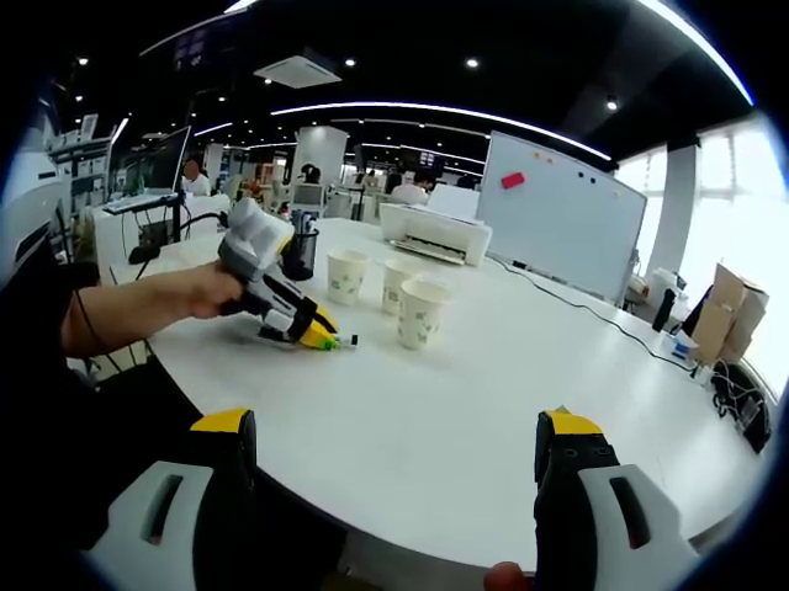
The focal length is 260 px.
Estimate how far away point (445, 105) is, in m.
3.289
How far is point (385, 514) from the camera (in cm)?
14.4
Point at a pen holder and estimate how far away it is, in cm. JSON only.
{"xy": [300, 251], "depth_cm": 48.4}
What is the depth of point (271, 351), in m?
0.293
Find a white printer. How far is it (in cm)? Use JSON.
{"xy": [434, 230], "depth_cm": 92.9}
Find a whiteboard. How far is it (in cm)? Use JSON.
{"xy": [561, 209], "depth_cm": 100.0}
